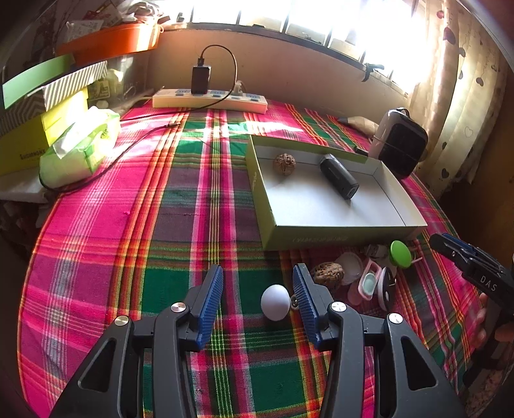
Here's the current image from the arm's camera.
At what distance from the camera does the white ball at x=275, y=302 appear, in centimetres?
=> 12.2 centimetres
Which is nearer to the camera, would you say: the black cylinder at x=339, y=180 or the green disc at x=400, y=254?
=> The green disc
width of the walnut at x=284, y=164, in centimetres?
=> 2.7 centimetres
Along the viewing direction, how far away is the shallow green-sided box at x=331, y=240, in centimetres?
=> 17.1 centimetres
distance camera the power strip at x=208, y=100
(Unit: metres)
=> 0.352 metres
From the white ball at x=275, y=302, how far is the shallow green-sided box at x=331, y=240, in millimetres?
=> 82 millimetres
